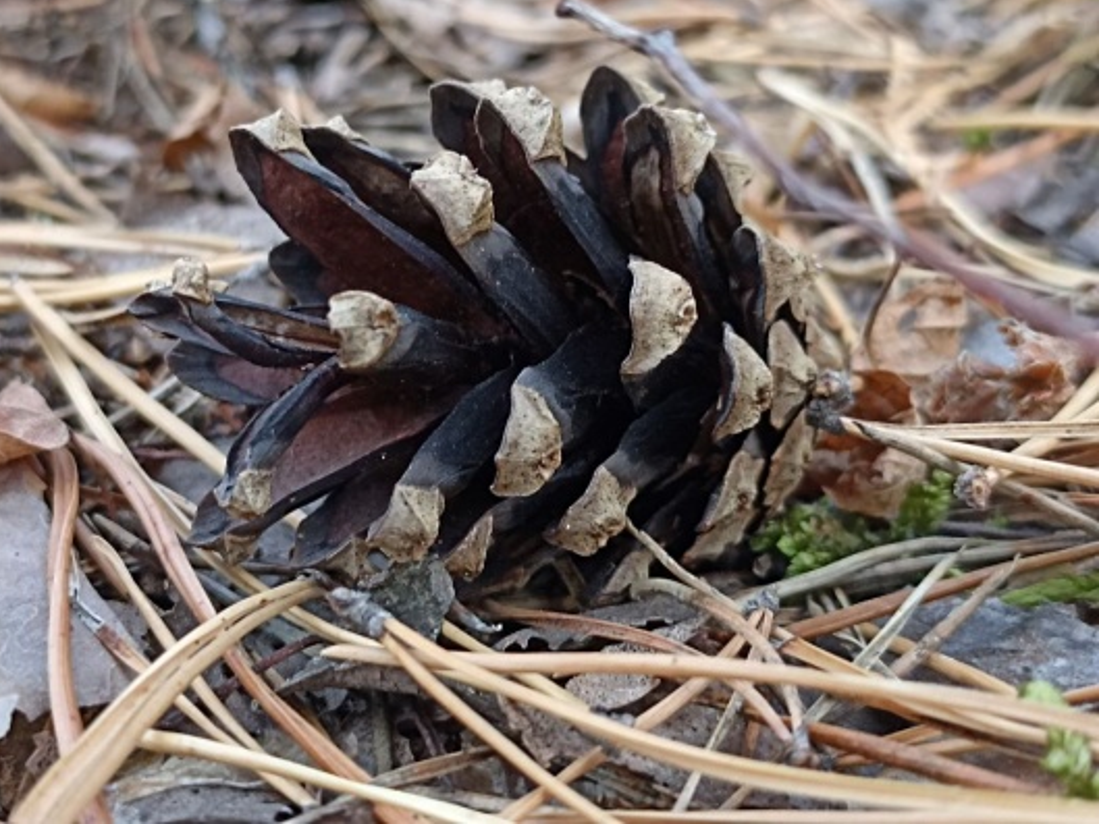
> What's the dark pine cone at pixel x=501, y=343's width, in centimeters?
3.3 cm
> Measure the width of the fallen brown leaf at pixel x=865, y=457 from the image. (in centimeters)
1.0 cm
